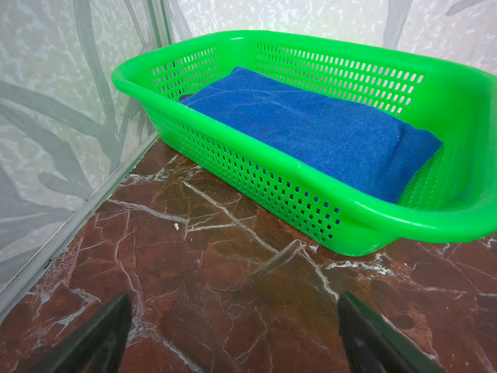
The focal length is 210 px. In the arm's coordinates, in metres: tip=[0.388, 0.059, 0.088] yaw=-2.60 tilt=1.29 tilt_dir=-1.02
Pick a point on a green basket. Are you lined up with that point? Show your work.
Green basket: at (464, 195)
Going straight down, the gripper lands at: (235, 350)
Error right in the image ≈ 0.137 m
Error up in the image ≈ 0.051 m
Image right, in the arm's axes = (cos(yaw), sin(yaw)) = (cos(-2.60), sin(-2.60)) = (-0.857, -0.516)
Image up, in the arm's axes = (-sin(yaw), cos(yaw)) = (0.516, -0.857)
Move = error right × image right + error up × image up = 0.137 × (-0.857, -0.516) + 0.051 × (0.516, -0.857) = (-0.091, -0.114) m
New position = tip + move = (0.388, 0.059) + (-0.091, -0.114) = (0.297, -0.055) m
Length of the move = √((-0.091)² + (-0.114)²) = 0.146 m
Lined up (within 0.02 m)? 0.146 ≥ 0.02, so no
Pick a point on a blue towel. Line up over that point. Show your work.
Blue towel: at (342, 136)
Going straight down, the gripper lands at: (235, 350)
Error right in the image ≈ 0.113 m
Error up in the image ≈ 0.155 m
Image right, in the arm's axes = (cos(yaw), sin(yaw)) = (cos(-2.60), sin(-2.60)) = (-0.857, -0.516)
Image up, in the arm's axes = (-sin(yaw), cos(yaw)) = (0.516, -0.857)
Move = error right × image right + error up × image up = 0.113 × (-0.857, -0.516) + 0.155 × (0.516, -0.857) = (-0.017, -0.191) m
New position = tip + move = (0.388, 0.059) + (-0.017, -0.191) = (0.371, -0.132) m
Length of the move = √((-0.017)² + (-0.191)²) = 0.192 m
Already lined up (within 0.02 m)? 0.192 ≥ 0.02, so no
